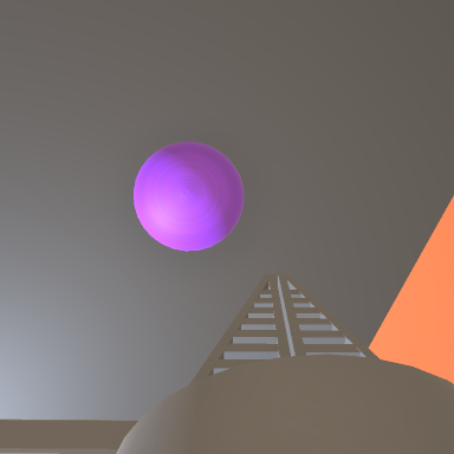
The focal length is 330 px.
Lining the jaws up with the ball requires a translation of 41 mm left and 9 mm up.
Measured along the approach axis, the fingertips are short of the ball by 65 mm.
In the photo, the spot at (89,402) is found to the left of the gripper.
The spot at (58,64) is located 222 mm from the end effector's fingertips.
